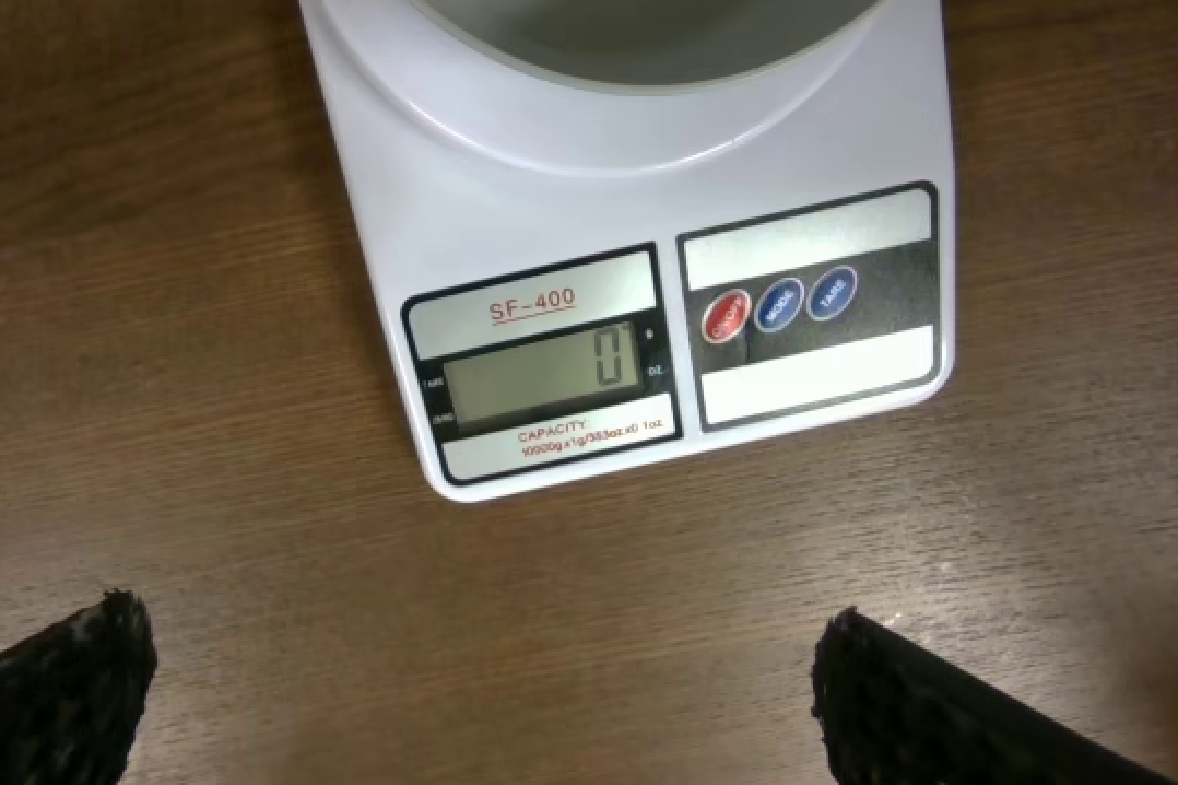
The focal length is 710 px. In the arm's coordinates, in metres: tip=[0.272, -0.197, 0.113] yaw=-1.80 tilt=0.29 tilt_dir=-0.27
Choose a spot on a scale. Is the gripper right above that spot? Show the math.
Scale: at (650, 171)
Spot straight below the gripper: (490, 453)
Offset right in the picture ≈ 0.039 m
Offset up in the picture ≈ 0.076 m
Picture right, in the arm's axes = (cos(yaw), sin(yaw)) = (cos(-1.80), sin(-1.80)) = (-0.227, -0.974)
Picture up, in the arm's axes = (-sin(yaw), cos(yaw)) = (0.974, -0.227)
Move = offset right · picture right + offset up · picture up = 0.039 · (-0.227, -0.974) + 0.076 · (0.974, -0.227) = (0.065, -0.055) m
Goal = tip + move = (0.272, -0.197) + (0.065, -0.055) = (0.337, -0.252) m
Distance to move = √(0.065² + (-0.055)²) = 0.085 m
Lined up (within 0.02 m)? 0.085 ≥ 0.02, so no
